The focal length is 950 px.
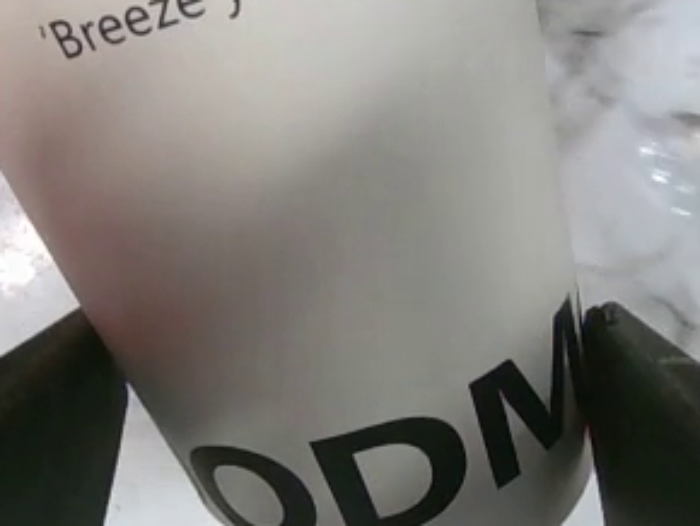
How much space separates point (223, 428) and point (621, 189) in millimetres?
118

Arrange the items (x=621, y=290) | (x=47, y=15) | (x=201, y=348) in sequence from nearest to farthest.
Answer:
(x=47, y=15), (x=201, y=348), (x=621, y=290)

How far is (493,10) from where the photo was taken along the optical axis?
4.02 inches

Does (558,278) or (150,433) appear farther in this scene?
(150,433)

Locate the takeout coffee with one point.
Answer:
[319,148]

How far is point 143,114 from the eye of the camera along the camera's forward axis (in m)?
0.09

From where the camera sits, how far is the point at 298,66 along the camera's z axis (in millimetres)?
91

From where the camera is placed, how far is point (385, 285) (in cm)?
10.6

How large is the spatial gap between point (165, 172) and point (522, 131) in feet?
0.14

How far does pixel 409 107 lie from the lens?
0.320 feet

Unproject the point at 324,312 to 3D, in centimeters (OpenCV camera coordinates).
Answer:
(-0.3, 0.5, 10.6)

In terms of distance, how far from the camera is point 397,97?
0.316 feet

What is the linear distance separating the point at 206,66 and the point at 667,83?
13.7 centimetres

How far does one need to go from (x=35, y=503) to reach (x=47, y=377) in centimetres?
1.4

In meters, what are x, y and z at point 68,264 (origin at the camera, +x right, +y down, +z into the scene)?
(-0.034, 0.000, 0.117)

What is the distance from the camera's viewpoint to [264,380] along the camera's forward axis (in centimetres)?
11.2

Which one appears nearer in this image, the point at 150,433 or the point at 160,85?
the point at 160,85

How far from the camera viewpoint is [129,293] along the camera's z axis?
111 millimetres
